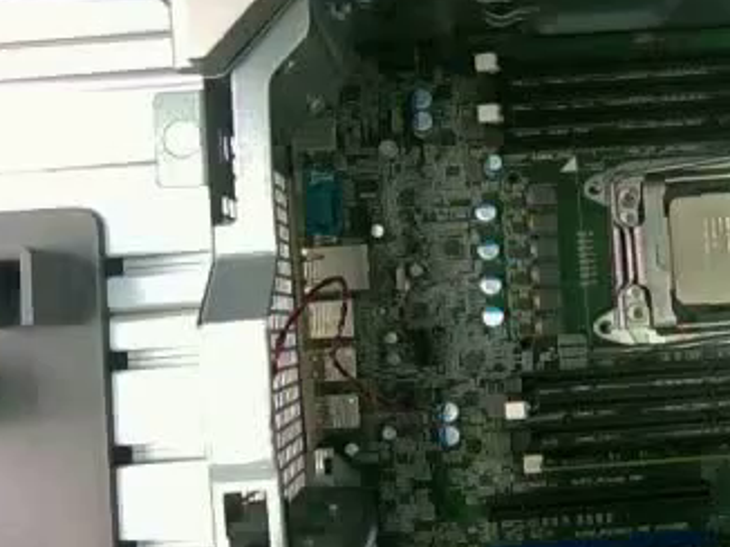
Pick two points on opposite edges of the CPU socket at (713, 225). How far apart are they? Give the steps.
True size ≈ 7.1 cm
Edges: (709, 160), (720, 336)
Size in the image = √((720 - 709)² + (336 - 160)²) = 176 px
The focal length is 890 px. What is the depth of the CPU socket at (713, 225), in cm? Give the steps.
Distance = focal length × true size / size in the image = 890 × 7.1 / 176 = 35.9 cm
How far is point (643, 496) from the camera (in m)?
0.355
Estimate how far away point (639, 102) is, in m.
0.361
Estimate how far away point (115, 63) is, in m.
0.377
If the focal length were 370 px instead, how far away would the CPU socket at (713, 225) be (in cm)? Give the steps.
Distance = focal length × true size / size in the image = 370 × 7.1 / 176 = 14.9 cm
